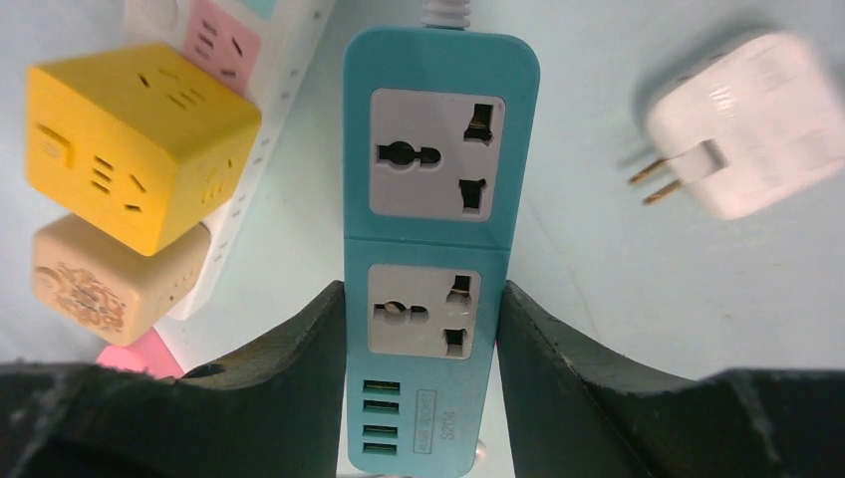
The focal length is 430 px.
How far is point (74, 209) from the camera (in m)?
0.177
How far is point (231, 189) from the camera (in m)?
0.219
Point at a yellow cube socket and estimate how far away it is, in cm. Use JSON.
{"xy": [141, 131], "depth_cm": 15.1}
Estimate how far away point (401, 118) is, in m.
0.101
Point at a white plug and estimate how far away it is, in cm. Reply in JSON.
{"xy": [746, 119], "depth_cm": 16.3}
